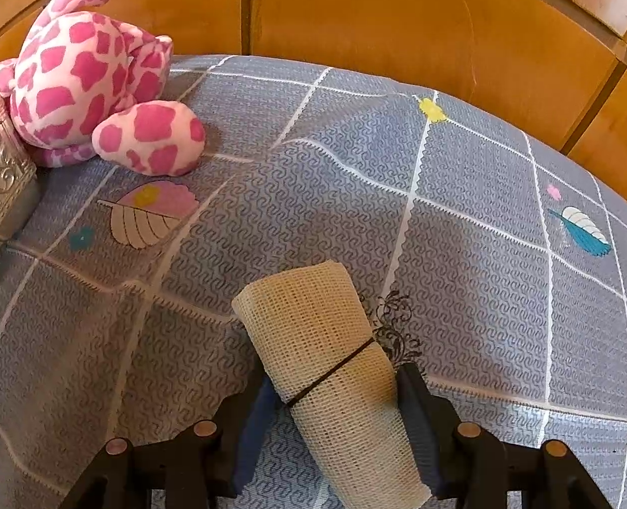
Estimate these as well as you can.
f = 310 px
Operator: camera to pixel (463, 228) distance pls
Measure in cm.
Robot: 16.6 cm
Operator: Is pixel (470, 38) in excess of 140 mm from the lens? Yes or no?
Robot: yes
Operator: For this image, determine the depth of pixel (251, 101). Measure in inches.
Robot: 8.6 in
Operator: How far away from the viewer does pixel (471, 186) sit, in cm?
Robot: 18.7 cm
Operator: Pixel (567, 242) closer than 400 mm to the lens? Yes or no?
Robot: yes
